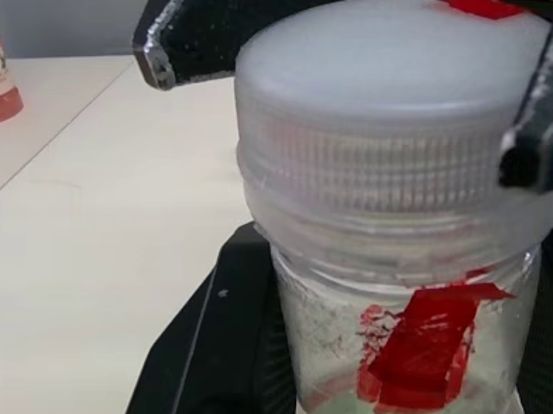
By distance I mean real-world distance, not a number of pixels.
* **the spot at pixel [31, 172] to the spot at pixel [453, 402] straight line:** 44.4 centimeters
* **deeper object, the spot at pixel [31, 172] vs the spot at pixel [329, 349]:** The spot at pixel [31, 172]
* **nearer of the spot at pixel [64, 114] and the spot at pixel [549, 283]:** The spot at pixel [549, 283]
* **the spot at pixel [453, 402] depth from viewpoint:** 6.7 centimeters
